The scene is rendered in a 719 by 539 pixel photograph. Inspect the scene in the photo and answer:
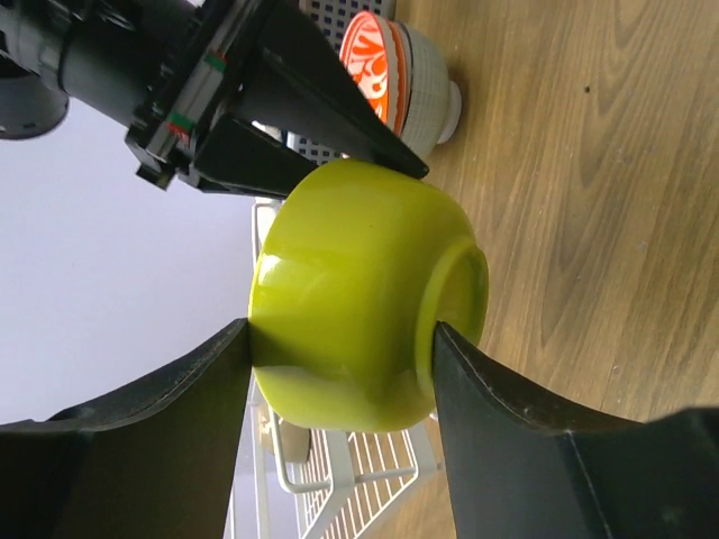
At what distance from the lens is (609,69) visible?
0.692 ft

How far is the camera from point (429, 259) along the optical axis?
137 millimetres

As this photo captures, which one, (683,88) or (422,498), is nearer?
(683,88)

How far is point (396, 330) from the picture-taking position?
0.424 ft

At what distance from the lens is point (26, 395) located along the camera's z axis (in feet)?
2.234

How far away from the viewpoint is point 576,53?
230mm

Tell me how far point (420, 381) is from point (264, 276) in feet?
0.193

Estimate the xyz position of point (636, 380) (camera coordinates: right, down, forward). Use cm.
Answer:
(12.3, 4.7, 19.5)

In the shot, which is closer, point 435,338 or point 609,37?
point 435,338

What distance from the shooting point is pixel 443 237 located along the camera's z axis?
14.3 cm

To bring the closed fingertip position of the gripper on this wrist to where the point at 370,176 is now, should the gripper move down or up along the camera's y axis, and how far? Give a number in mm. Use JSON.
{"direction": "up", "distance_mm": 52}

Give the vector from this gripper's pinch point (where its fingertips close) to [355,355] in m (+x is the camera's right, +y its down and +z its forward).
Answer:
(0.004, 0.005, -0.022)

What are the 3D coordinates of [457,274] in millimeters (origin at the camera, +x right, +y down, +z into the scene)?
(33, 0, 153)

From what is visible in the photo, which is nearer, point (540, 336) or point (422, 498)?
point (540, 336)

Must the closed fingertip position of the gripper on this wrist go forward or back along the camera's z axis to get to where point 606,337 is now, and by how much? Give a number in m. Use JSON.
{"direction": "forward", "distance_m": 0.061}

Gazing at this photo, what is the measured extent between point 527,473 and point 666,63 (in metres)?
0.201

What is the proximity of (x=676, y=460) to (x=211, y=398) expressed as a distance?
9.3 cm

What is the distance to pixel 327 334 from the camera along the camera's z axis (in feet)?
0.422

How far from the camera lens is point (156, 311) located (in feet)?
2.340

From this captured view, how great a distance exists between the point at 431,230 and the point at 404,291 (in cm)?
2.3

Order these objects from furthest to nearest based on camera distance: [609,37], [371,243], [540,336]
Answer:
[540,336] > [609,37] > [371,243]

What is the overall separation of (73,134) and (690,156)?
69.1 centimetres

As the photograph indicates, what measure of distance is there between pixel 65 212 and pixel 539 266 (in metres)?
0.650

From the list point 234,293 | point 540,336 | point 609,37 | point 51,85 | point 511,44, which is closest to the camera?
point 51,85

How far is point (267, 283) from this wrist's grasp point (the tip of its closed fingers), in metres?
0.031

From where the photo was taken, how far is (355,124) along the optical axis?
16.2 cm

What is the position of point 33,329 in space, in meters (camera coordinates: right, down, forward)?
(-0.496, 0.082, 0.655)
